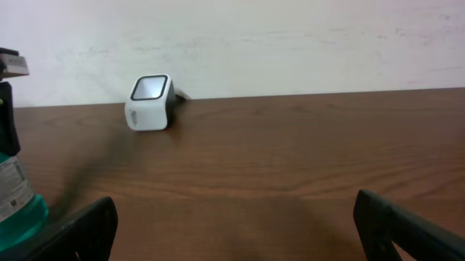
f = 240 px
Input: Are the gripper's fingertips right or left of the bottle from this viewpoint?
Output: right
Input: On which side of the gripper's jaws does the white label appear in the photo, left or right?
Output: left
